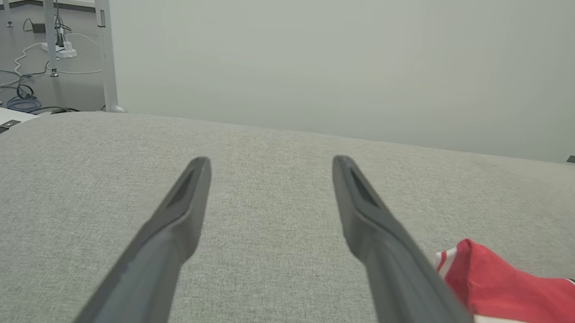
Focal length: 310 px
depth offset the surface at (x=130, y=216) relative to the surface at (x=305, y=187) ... -3 inches
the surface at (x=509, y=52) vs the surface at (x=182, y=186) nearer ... The surface at (x=182, y=186)
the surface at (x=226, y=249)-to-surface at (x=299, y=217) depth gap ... 2 inches
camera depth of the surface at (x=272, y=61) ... 25 inches
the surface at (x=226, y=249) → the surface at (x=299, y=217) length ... 3 inches
